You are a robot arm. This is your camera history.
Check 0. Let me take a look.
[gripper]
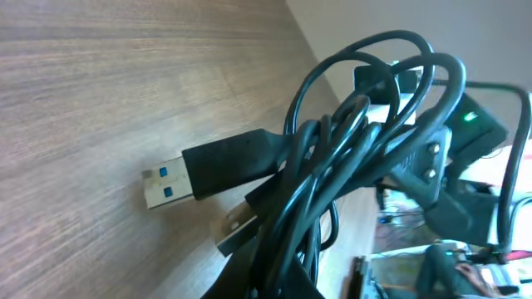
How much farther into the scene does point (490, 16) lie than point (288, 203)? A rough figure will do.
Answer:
515 millimeters.
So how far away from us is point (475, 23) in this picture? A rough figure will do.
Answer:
611 millimeters.
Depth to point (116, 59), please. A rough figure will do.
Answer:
280 millimeters.
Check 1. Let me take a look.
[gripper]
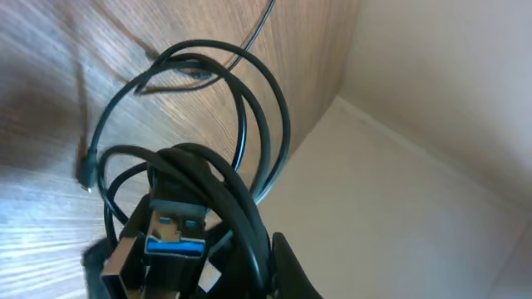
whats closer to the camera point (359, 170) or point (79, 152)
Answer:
Point (79, 152).
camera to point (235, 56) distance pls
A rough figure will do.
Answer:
280 millimeters.
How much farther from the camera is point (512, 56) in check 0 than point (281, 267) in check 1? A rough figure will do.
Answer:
540 millimeters.
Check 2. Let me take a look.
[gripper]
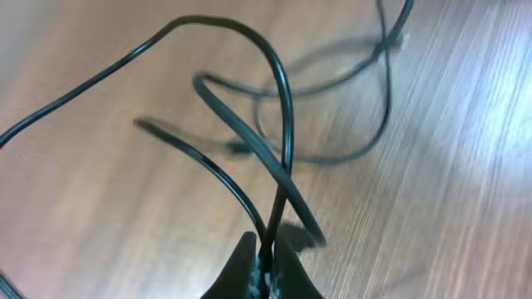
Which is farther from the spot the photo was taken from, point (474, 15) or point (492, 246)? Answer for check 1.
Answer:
Point (492, 246).
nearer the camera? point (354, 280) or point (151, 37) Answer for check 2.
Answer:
Point (354, 280).
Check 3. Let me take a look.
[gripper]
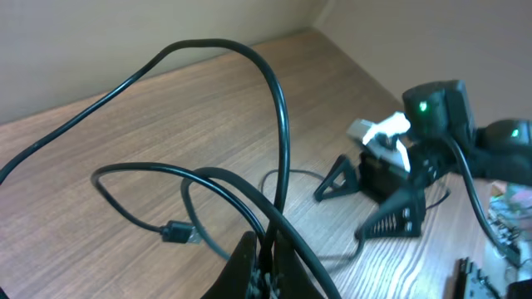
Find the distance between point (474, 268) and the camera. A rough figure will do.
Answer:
568 millimeters.
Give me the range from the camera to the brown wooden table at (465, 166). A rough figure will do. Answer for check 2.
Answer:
257 millimeters.
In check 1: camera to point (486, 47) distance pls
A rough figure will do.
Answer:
434 millimeters.
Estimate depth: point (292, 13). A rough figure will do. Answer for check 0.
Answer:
776 millimeters.
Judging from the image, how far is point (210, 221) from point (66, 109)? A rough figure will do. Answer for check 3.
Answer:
295 millimeters.
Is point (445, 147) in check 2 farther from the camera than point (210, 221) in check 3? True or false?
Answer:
False.
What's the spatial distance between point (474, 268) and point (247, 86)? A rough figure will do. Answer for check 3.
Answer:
637 millimeters.
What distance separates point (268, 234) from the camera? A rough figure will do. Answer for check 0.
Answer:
79 millimeters.
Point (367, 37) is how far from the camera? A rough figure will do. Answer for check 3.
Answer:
870 millimeters.
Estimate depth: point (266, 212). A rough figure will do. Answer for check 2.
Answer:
266 millimeters.
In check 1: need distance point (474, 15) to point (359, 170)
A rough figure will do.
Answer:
497 millimeters.
